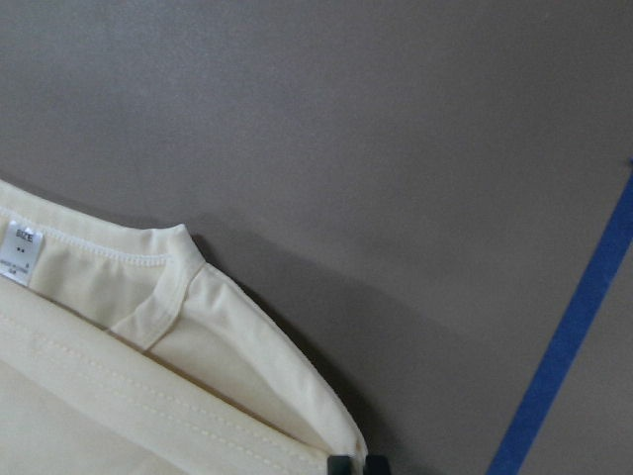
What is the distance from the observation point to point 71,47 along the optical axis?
0.215 m

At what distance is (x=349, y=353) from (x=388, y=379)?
0.061ft

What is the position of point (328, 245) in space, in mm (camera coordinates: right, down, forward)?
(5, 4, 191)

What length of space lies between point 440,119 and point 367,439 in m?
0.133

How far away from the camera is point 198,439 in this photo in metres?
0.183

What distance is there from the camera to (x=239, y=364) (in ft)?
0.619

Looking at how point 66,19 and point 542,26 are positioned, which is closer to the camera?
point 542,26

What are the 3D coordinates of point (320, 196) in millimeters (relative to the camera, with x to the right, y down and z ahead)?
(1, -17, 192)

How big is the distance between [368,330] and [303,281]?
0.034m

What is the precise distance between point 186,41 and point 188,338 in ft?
0.431

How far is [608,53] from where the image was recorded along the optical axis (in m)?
0.171

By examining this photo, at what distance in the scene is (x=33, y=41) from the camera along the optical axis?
21.9cm

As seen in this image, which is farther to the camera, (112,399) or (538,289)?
(112,399)

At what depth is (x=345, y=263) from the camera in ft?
0.621

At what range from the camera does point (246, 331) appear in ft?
0.608

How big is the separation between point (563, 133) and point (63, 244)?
0.721ft

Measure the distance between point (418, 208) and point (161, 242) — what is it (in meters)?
0.112

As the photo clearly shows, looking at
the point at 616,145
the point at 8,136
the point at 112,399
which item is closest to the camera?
the point at 616,145

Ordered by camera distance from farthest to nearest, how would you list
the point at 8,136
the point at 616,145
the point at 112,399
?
the point at 8,136 → the point at 112,399 → the point at 616,145

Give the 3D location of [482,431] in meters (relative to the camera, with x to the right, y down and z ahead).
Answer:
(0.064, 0.077, 0.179)

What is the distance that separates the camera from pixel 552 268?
174mm

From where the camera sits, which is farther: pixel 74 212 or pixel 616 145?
pixel 74 212

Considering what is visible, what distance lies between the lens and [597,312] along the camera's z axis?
0.171 metres
